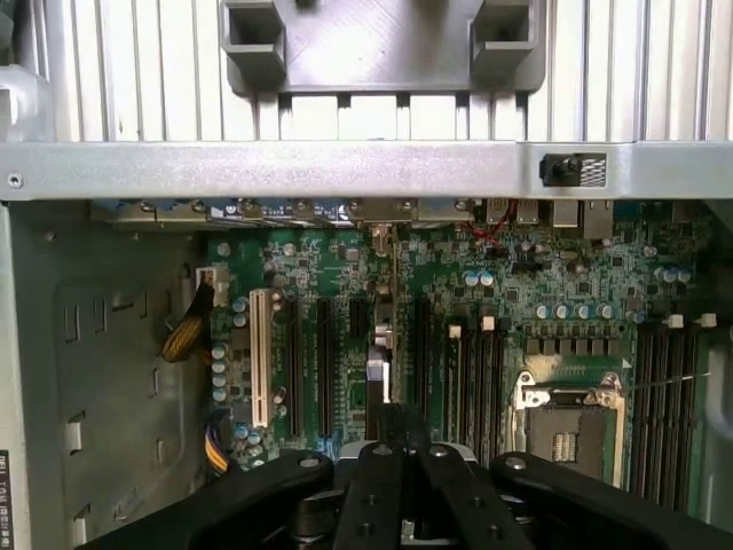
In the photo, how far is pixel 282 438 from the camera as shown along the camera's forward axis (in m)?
0.295

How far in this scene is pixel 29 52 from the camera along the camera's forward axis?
29.6cm

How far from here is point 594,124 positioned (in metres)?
0.299

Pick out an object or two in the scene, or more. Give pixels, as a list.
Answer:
- gpu [385, 327]

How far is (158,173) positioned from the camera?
0.132 metres

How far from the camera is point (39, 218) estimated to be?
151 millimetres

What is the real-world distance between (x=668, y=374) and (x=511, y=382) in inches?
3.97

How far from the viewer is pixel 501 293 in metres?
0.286

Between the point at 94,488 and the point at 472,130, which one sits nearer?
the point at 94,488

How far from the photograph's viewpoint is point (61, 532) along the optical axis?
164mm

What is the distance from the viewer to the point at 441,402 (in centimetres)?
29.1

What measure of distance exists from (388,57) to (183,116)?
142 mm

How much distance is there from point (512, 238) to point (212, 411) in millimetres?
221

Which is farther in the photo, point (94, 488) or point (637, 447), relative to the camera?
point (637, 447)

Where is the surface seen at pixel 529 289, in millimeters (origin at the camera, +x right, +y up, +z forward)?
(104, -6, 285)

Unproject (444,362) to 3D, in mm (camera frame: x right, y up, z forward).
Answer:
(51, -53, 290)

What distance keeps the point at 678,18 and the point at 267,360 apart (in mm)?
346

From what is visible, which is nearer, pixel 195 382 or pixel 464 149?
pixel 464 149
